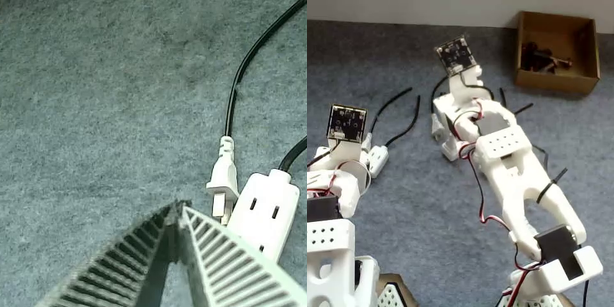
The camera is separated from the white outlet socket at (269,212) by 18.6 cm.
The distance from the camera to the loose white two-prong plug at (222,178) is 20.1 cm.
Comparing point (295,110) and point (13,236), the smaller distance from the camera belongs to point (295,110).
Of the pair point (187,61) and point (295,124), the one farther out is point (187,61).
Comparing point (146,115) with point (236,290), the nearer to the camera is point (236,290).
A string stretched from the white outlet socket at (269,212) to the loose white two-prong plug at (222,178) would measure 3.1 cm.
The z-distance from the camera to point (217,163) is 21.2 cm.
